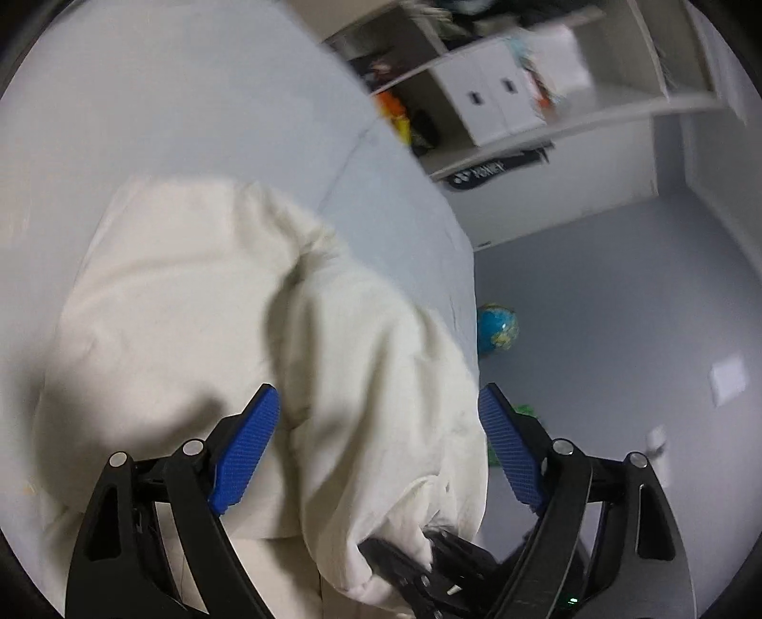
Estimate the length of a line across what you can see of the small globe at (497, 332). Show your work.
True span ≈ 25.5 cm
Edges: (497, 304), (498, 350)
Apparent span = √((498 - 497)² + (350 - 304)²) = 46 px
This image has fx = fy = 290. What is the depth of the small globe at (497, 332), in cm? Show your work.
Distance = focal length × true span / apparent span = 290 × 25.5 / 46 = 160.8 cm
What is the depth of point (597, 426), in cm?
112.2
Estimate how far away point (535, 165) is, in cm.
160.4
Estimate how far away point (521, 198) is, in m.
1.860
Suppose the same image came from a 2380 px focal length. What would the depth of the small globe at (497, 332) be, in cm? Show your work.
Distance = focal length × true span / apparent span = 2380 × 25.5 / 46 = 1319.3 cm
